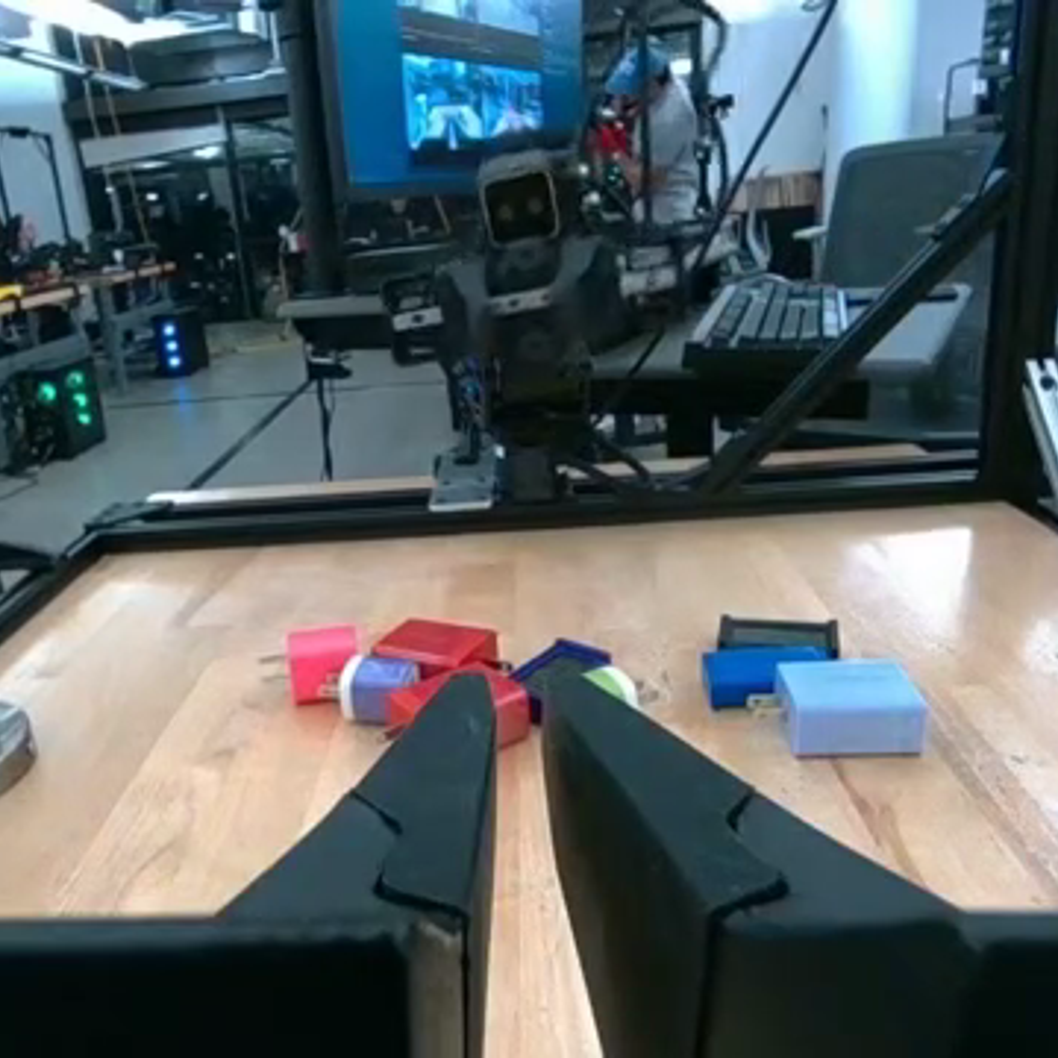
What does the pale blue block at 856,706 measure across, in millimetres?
Roughly 60mm.
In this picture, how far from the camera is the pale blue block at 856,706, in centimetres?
Roughly 41.6cm.
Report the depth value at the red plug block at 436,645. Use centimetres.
Roughly 49.7cm.
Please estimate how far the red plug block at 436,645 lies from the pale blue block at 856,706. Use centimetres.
Roughly 20.1cm.
